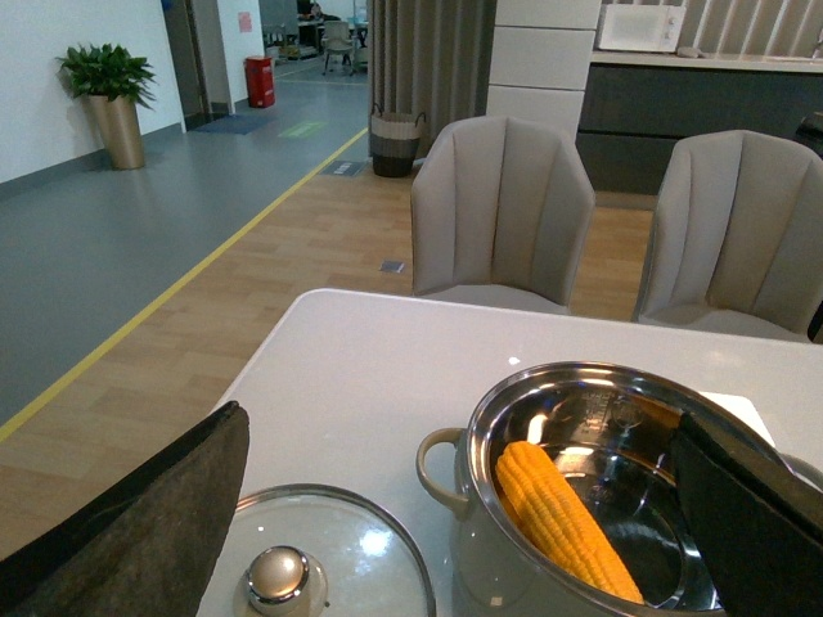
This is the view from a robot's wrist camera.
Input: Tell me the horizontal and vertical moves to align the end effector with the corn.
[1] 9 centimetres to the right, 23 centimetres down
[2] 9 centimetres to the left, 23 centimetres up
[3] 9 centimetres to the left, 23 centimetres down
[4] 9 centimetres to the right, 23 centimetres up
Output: [1]
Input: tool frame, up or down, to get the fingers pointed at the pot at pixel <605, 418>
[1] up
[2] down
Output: [2]
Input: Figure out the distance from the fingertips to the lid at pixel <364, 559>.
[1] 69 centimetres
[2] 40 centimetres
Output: [2]
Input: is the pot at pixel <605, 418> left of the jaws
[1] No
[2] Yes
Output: [1]
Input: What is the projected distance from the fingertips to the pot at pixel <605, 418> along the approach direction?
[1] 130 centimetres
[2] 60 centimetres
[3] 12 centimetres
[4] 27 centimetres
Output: [4]
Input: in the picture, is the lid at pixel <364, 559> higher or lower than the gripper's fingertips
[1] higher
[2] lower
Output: [2]
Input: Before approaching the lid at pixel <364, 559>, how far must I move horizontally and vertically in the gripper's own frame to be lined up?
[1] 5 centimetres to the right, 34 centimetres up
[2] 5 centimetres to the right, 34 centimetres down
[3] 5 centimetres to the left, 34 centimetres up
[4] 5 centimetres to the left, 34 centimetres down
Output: [4]
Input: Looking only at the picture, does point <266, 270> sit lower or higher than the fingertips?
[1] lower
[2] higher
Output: [2]
